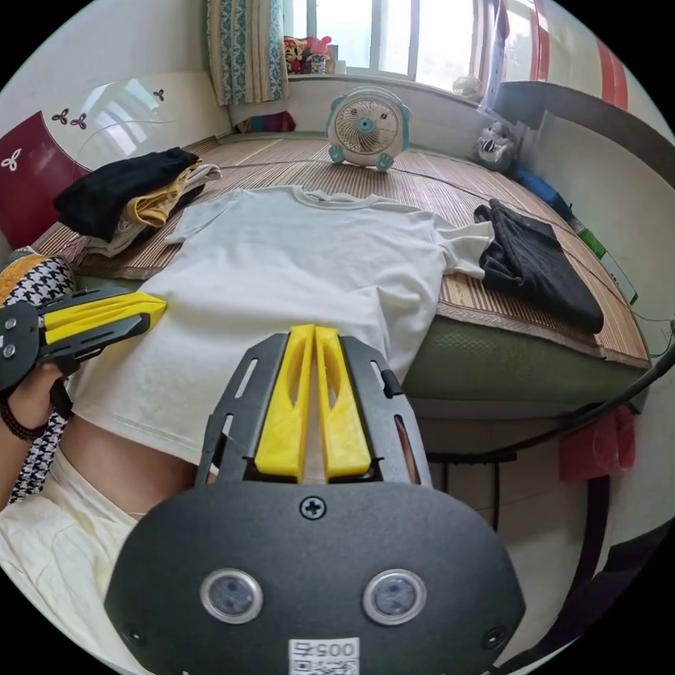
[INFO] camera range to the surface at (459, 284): 36 centimeters
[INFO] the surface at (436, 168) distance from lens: 81 centimeters
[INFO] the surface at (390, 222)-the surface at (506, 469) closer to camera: The surface at (390, 222)
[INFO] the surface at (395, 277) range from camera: 34 centimeters
